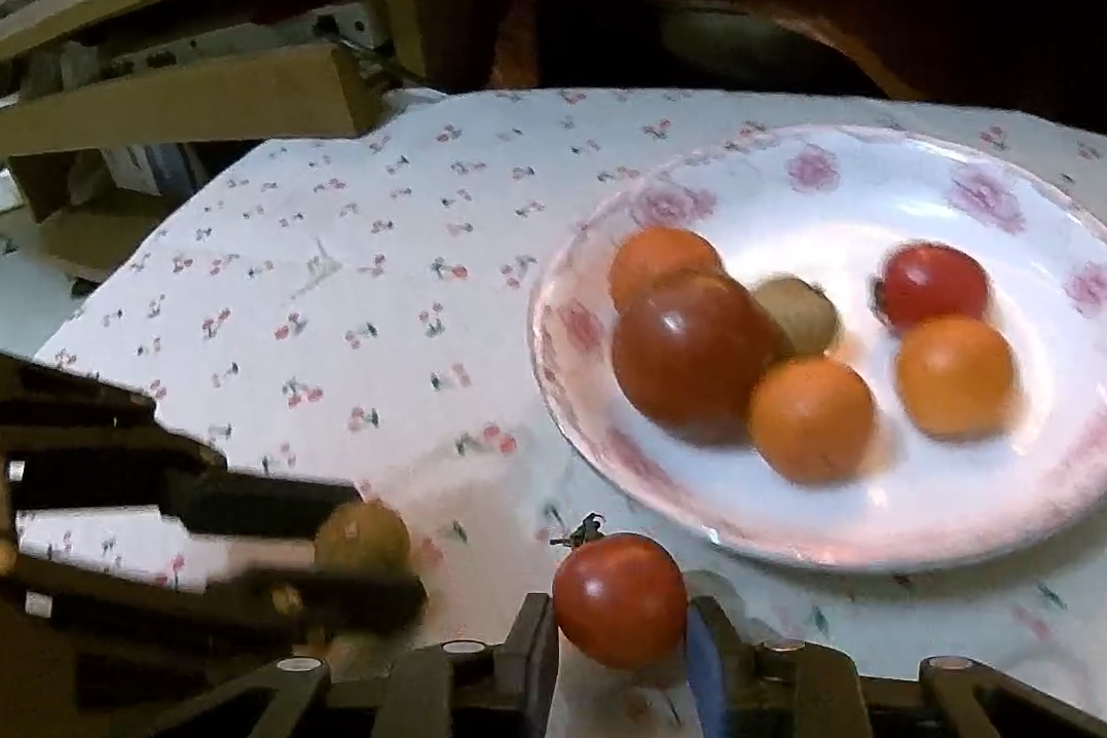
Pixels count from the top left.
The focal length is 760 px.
To bring the white floral plate at (817, 204) to the middle of the view, should the viewport pan left or right?
1) right
2) left
1) right

Splitting the image down the middle and listing items per half, on which half's list, right or left, does the white floral plate at (817, 204) appear?
1) right
2) left
1) right

